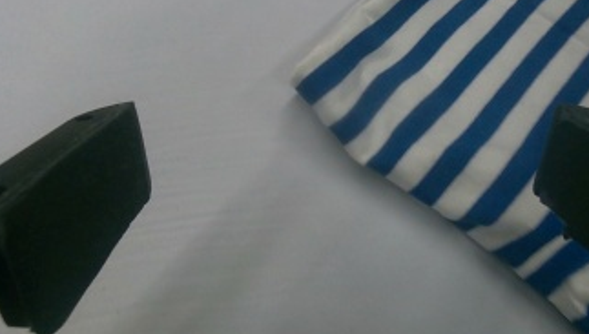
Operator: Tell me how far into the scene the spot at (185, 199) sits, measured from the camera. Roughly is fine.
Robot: approximately 6in
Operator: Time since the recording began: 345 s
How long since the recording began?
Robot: 345 s
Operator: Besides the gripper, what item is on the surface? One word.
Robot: Cloth
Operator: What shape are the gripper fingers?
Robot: Blocky and angular
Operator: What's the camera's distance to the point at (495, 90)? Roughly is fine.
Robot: approximately 6in
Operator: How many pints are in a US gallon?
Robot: 8 pints
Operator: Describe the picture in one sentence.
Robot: A blue-and-white striped cloth lies on a pale surface, with two dark gripper fingers at the left and right edges.
